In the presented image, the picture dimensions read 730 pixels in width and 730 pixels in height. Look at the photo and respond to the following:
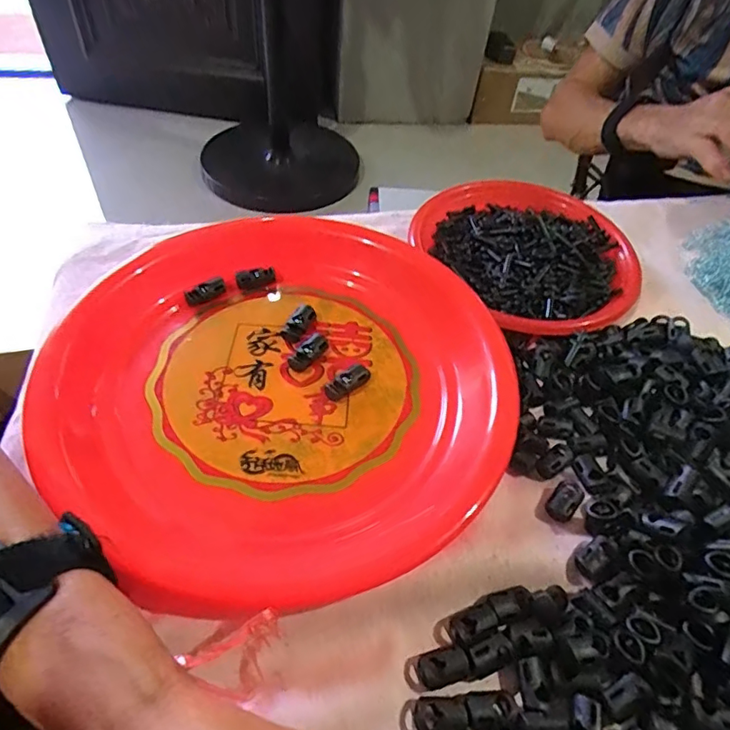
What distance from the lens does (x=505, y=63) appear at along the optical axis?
4.881 feet

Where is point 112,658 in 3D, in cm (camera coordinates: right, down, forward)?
(-8.0, 9.2, 16.6)

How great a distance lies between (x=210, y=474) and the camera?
276 mm

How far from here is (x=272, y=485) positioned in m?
0.276

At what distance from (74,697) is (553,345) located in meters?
0.302

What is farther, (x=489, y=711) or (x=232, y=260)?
(x=232, y=260)

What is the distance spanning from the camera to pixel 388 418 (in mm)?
306

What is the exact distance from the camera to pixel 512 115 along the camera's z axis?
1574 mm

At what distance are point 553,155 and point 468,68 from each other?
33.4cm

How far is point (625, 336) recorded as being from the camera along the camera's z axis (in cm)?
34.3

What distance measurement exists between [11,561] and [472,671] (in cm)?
18.6

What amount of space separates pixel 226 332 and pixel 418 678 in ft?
0.719

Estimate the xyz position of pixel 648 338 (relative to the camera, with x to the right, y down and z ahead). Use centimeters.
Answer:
(18.4, -1.7, 34.2)

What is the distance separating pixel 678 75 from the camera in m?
0.672

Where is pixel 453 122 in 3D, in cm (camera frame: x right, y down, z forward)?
(26.5, -72.7, 158.2)

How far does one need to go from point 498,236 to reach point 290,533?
26.3cm

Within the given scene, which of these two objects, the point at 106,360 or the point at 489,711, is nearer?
the point at 489,711

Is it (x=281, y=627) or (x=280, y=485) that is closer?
(x=281, y=627)

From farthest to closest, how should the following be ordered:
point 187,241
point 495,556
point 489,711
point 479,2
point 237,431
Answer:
point 479,2
point 187,241
point 237,431
point 495,556
point 489,711

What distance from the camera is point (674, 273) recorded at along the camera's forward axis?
403 millimetres

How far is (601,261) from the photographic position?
1.275ft

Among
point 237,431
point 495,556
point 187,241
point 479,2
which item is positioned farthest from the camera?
point 479,2

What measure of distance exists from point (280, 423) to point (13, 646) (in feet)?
0.497
